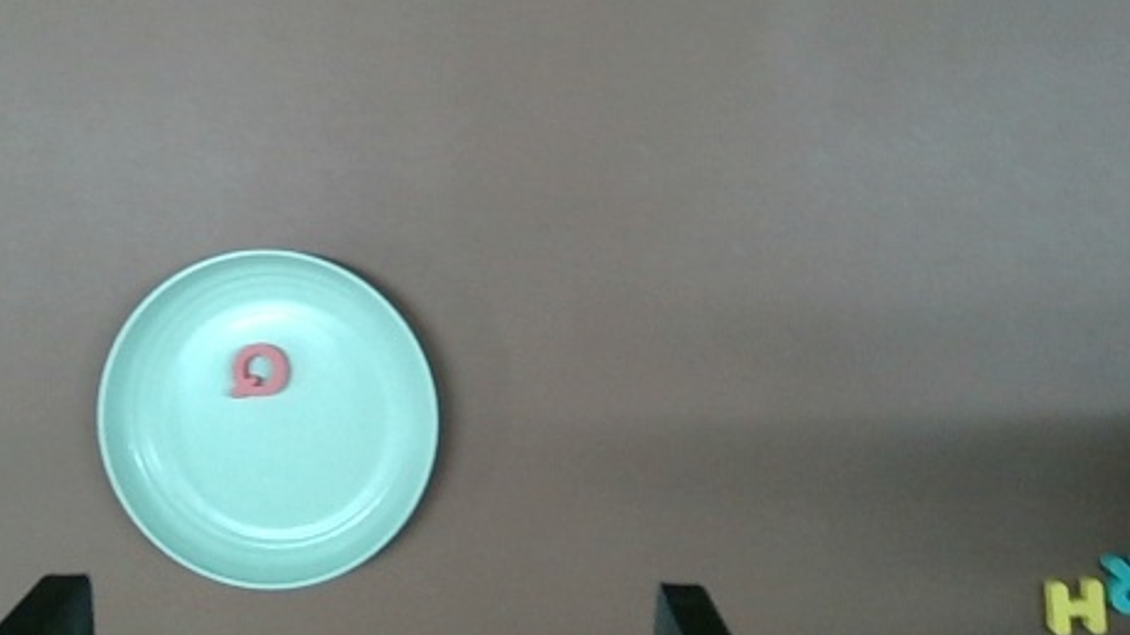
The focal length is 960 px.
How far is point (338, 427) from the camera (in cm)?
57.3
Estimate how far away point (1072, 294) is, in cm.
55.9
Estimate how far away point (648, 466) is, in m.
0.57
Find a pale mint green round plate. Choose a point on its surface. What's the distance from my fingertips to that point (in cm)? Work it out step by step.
Where the fingertips would meet: at (376, 631), depth ≈ 16.4 cm
Pale mint green round plate: at (267, 385), depth ≈ 57.0 cm
Forward = object depth − fingertip depth = 57.0 − 16.4 = 40.6 cm
Right of the fingertips ≈ -9.0 cm
Down from the fingertips ≈ 0.6 cm
Total distance = √(forward² + right² + down²) = √(40.6² + (-9.0)² + 0.6²) = 41.6 cm
